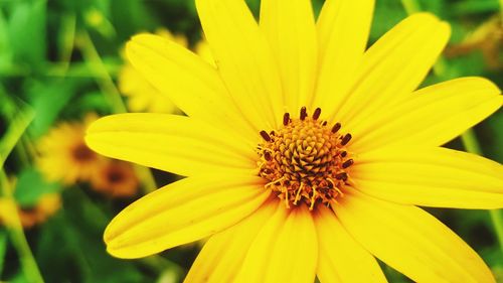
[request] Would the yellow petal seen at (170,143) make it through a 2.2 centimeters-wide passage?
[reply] Yep
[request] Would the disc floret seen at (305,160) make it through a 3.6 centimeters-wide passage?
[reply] Yep
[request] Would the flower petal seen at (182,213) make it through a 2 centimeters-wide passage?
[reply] Yep
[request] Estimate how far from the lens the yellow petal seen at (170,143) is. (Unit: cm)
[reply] Approximately 16.7 centimeters
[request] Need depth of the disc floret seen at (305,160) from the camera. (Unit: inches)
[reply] Approximately 6.9 inches
